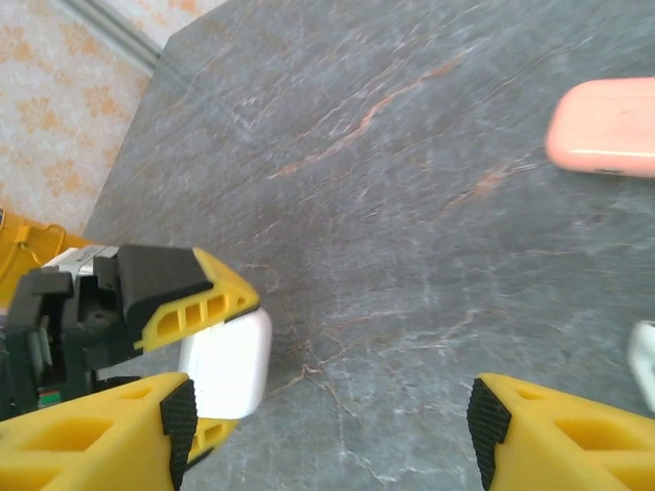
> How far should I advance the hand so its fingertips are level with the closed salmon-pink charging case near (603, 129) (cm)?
Roughly 11.0 cm
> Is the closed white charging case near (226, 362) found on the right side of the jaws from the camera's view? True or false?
False
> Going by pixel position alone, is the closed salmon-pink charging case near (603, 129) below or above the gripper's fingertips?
Above
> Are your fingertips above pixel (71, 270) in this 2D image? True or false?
False
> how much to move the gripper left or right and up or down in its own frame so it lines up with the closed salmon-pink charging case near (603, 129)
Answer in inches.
Right: 4.7 in, up: 1.6 in
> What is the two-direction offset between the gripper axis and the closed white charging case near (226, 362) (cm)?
Left: 5.1 cm, down: 6.4 cm
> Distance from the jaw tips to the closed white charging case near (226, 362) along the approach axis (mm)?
Roughly 79 mm
